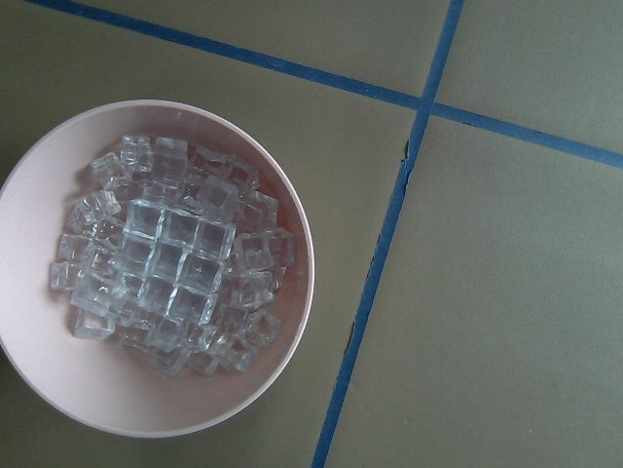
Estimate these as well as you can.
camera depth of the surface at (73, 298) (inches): 12.4
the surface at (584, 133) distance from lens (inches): 13.7
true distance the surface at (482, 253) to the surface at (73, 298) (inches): 12.0
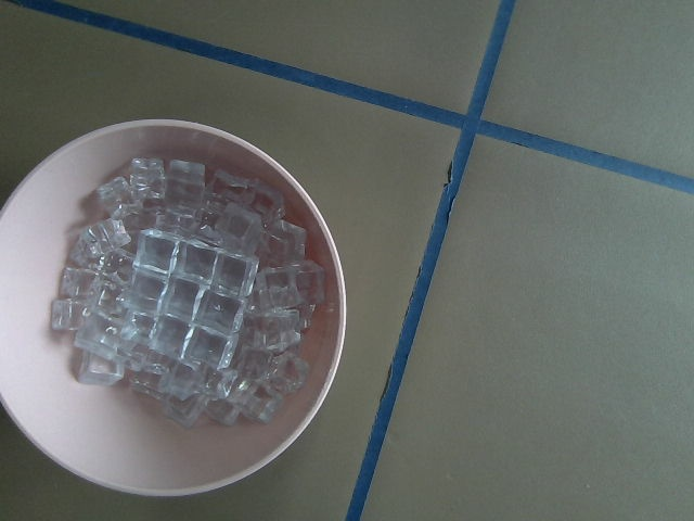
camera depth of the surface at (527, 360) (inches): 13.9
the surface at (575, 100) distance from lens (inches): 13.7
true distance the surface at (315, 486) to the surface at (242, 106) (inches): 10.9
